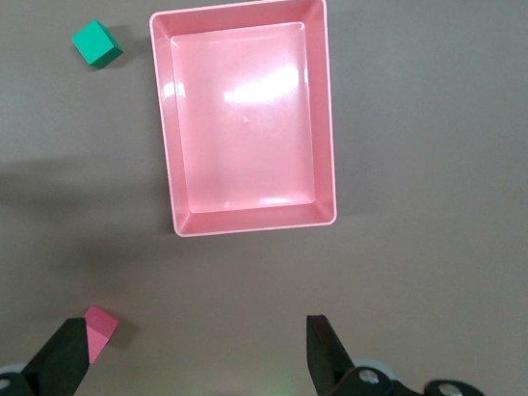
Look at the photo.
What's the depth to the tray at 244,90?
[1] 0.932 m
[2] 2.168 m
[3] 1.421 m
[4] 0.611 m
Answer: [4]
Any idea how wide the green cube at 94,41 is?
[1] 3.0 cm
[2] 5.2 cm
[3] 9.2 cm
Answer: [2]
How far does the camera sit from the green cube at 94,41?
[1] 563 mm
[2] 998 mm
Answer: [1]
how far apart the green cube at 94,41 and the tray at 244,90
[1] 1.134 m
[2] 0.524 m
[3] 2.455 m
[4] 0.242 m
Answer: [4]
